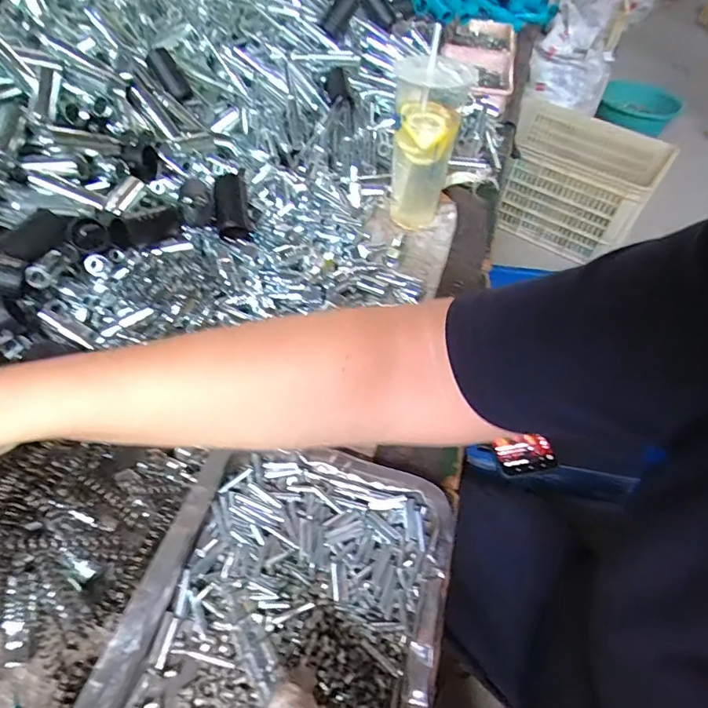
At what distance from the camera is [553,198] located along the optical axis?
67.59 inches

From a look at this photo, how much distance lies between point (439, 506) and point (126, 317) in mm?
313

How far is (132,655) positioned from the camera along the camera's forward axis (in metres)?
0.275

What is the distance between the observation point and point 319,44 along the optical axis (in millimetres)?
793

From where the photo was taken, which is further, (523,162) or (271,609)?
(523,162)

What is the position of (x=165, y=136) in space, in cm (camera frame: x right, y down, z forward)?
(-23.5, -27.2, 60.6)

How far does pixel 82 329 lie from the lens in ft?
1.390

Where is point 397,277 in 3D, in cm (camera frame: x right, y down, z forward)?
(4.8, -8.4, 53.5)

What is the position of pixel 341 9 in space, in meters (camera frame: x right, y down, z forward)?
(-0.022, -0.612, 0.863)

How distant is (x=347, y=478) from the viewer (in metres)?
0.372

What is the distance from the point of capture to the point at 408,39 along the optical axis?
933 mm

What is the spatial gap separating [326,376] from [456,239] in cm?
40.3

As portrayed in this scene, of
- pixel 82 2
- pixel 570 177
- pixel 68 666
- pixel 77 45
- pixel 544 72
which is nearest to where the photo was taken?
pixel 68 666

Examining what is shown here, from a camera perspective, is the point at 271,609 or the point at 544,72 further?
the point at 544,72

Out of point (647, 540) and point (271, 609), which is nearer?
point (647, 540)

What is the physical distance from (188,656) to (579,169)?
5.913 feet

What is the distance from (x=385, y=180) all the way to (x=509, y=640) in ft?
1.890

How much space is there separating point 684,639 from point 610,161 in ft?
7.669

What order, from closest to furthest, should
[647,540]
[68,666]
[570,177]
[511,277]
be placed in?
[647,540] → [68,666] → [511,277] → [570,177]

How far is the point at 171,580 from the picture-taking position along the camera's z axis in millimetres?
307

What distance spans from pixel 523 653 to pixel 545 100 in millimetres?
2308

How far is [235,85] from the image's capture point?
2.429 ft

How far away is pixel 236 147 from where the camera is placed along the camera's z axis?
68.2cm
